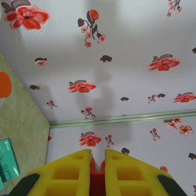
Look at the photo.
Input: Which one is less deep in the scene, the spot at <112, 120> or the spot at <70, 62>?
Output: the spot at <70, 62>
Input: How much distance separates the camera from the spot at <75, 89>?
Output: 698 millimetres
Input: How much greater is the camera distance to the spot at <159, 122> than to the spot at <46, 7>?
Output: 474 millimetres
